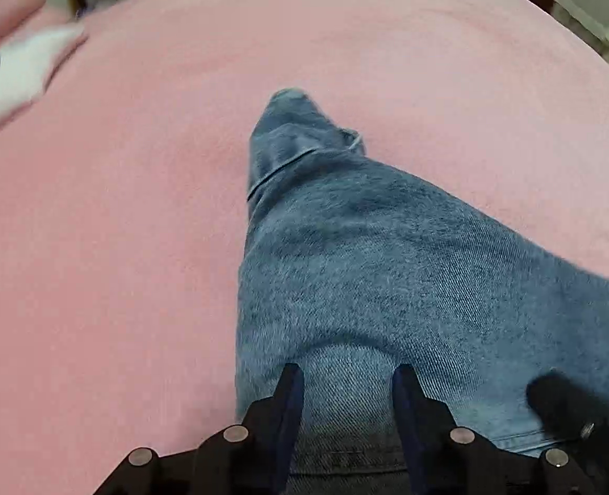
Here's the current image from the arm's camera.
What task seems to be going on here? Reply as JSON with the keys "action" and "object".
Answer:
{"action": "handling or folding", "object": "denim garment"}
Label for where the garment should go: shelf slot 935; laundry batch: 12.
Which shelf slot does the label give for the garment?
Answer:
The label gives shelf slot 935 for the garment.
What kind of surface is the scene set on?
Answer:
A soft pink cloth surface, likely a bed
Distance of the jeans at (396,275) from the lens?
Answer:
0.112 meters.
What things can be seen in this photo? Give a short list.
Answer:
Blue denim garment, pink cloth, black gripper fingers, white and pink items at the edge
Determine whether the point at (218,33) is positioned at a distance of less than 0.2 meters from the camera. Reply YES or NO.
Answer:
NO.
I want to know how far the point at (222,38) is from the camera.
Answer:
0.333 meters.
